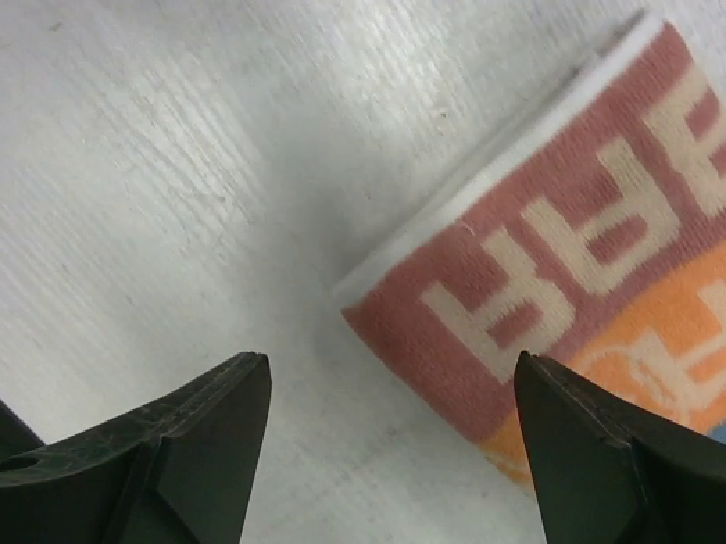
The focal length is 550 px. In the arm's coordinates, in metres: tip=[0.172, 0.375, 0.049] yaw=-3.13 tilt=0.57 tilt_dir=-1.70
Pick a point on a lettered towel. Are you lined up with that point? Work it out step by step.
Lettered towel: at (625, 246)
Where the gripper would land: (376, 325)
Gap right in the picture: about 0.076 m
Gap up in the picture: about 0.026 m
Picture right, in the arm's axes = (cos(yaw), sin(yaw)) = (cos(-3.13), sin(-3.13)) = (-1.000, -0.012)
Picture up, in the arm's axes = (-sin(yaw), cos(yaw)) = (0.012, -1.000)
Move = gap right * picture right + gap up * picture up = 0.076 * (-1.000, -0.012) + 0.026 * (0.012, -1.000) = (-0.076, -0.027) m
Target = tip + move = (0.172, 0.375) + (-0.076, -0.027) = (0.096, 0.348) m
Length of the move = sqrt((-0.076)^2 + (-0.027)^2) = 0.081 m
Lined up (within 0.02 m)? 0.081 >= 0.02, so no
